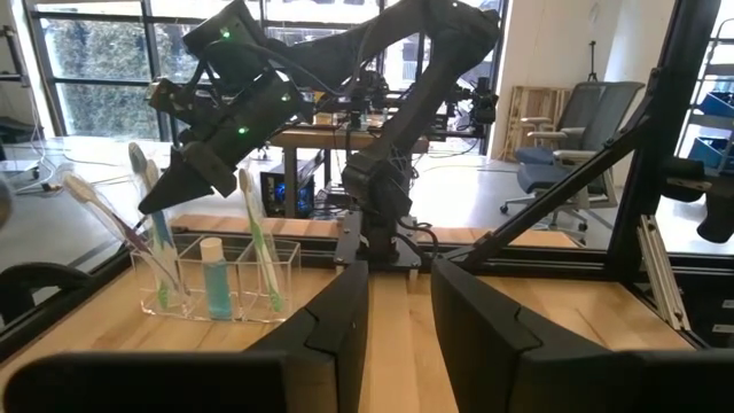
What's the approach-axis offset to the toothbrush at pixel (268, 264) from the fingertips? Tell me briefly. The toothbrush at pixel (268, 264) is 288 mm ahead.
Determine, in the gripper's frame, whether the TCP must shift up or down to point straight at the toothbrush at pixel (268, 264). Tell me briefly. Move down.
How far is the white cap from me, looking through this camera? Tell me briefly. Looks like 406 mm.
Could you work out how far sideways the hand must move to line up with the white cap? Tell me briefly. Should be 183 mm to the left.
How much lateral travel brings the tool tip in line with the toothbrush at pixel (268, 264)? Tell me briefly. That's 128 mm to the left.
